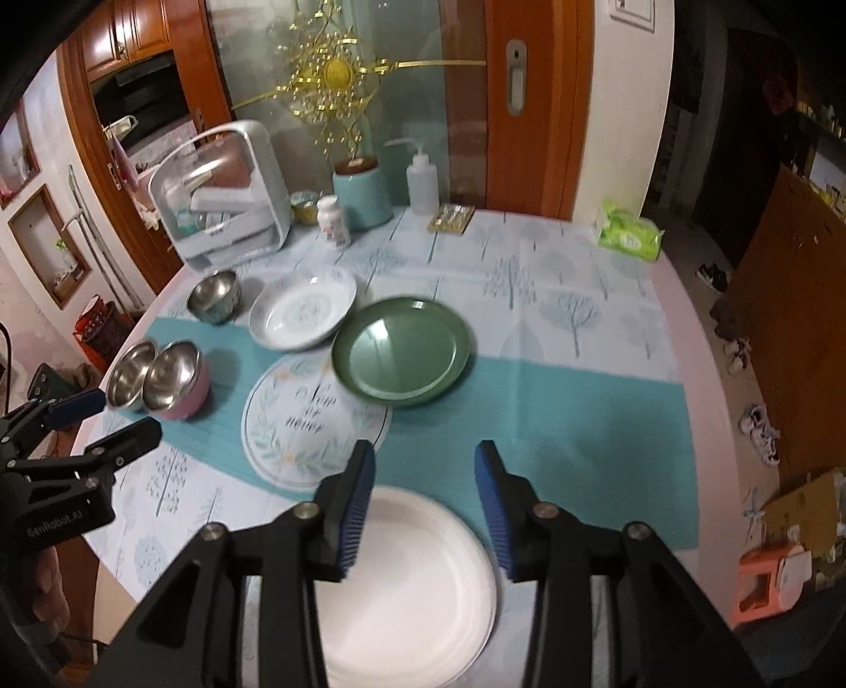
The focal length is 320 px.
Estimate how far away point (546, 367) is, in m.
0.391
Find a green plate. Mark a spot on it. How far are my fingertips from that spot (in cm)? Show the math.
Where the fingertips would meet: pixel (426, 453), depth ≈ 12.9 cm
Green plate: pixel (401, 352), depth ≈ 42.0 cm
Forward = object depth - fingertip depth = 42.0 - 12.9 = 29.1 cm
Right of the fingertips ≈ -3.1 cm
Down from the fingertips ≈ -5.3 cm
Distance = √(forward² + right² + down²) = √(29.1² + (-3.1)² + (-5.3)²) = 29.7 cm
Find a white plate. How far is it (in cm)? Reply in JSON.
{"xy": [297, 309], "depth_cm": 48.4}
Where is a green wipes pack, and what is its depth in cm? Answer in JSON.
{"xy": [624, 233], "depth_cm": 50.7}
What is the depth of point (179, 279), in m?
0.614
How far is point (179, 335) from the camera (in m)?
0.490
